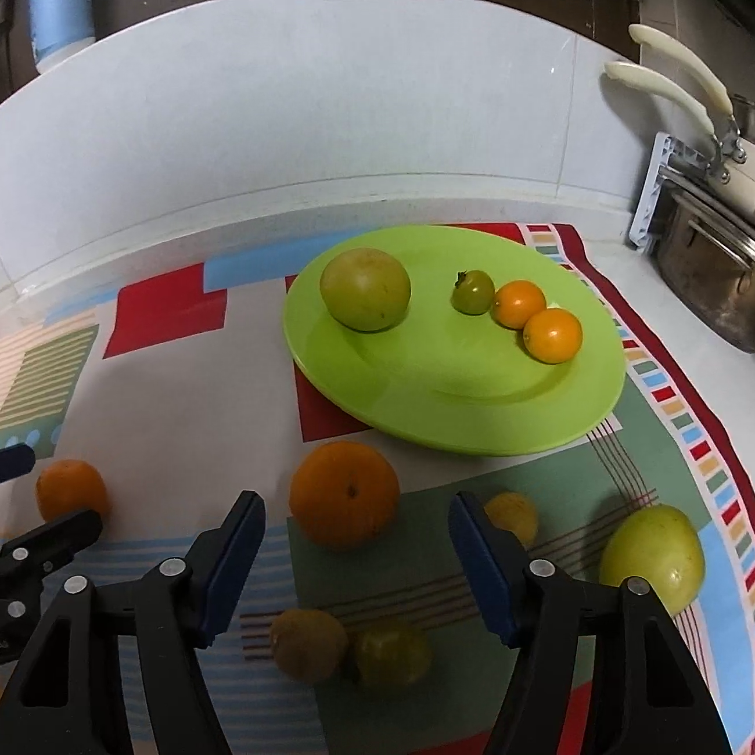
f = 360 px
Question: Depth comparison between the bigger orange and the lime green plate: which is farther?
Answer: The more distant is the lime green plate.

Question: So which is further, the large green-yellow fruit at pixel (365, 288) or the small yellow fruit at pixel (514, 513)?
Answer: The large green-yellow fruit, I'd say.

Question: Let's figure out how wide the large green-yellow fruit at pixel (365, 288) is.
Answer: Probably around 2.0 in.

